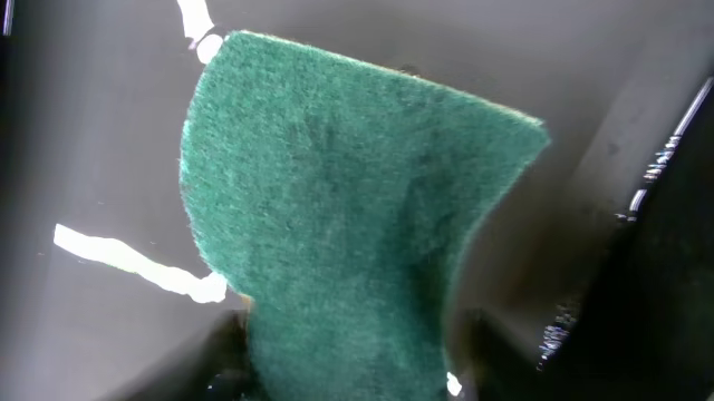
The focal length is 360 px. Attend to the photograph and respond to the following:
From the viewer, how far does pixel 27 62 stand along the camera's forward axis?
89 millimetres

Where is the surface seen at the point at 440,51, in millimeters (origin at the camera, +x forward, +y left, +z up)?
(93, -21, 39)

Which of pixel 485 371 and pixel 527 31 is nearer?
pixel 485 371

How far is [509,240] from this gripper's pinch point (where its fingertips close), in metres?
0.053

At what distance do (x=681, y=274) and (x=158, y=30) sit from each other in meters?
0.145

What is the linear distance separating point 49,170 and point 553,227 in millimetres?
143

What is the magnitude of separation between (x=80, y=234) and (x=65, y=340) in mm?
37

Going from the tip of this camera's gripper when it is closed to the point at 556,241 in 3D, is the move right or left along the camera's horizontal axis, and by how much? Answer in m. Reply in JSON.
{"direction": "right", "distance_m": 0.061}

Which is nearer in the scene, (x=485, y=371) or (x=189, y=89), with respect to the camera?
(x=485, y=371)

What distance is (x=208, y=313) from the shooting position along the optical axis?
0.363ft

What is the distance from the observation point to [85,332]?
111mm

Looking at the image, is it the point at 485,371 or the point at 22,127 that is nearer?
the point at 485,371

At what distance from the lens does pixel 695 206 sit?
0.092m

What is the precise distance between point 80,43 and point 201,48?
2.9cm

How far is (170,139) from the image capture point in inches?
3.80

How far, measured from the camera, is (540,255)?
0.109 meters

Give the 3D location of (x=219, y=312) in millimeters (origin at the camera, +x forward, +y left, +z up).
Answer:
(111, 42, -34)

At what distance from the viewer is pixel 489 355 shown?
0.228ft

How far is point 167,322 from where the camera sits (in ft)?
0.365

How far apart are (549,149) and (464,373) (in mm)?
64

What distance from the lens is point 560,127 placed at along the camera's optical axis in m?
0.100

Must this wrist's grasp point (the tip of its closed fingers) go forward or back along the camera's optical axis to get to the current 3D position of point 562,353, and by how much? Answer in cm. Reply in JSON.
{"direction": "forward", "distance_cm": 1.8}

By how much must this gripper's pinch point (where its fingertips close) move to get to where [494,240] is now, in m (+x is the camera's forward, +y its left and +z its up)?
(0.012, -0.042, 0.022)

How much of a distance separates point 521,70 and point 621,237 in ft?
0.192

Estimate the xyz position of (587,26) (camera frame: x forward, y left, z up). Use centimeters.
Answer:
(9.3, -6.0, 4.6)
